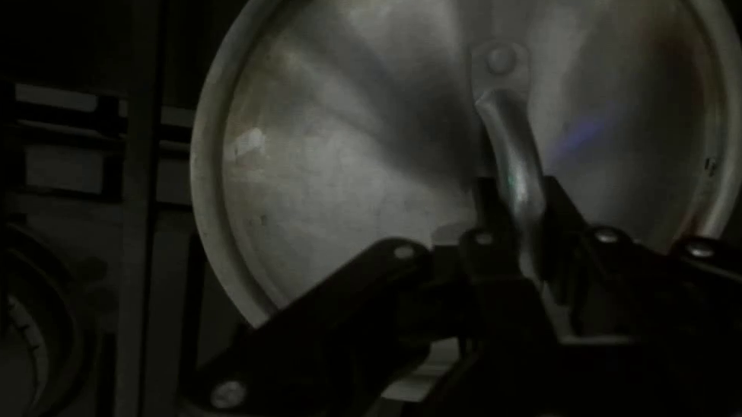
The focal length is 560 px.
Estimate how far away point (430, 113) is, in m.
0.181
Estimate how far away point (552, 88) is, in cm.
18.3
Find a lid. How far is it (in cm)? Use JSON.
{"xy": [338, 152], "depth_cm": 18.5}
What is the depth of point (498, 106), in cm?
17.0
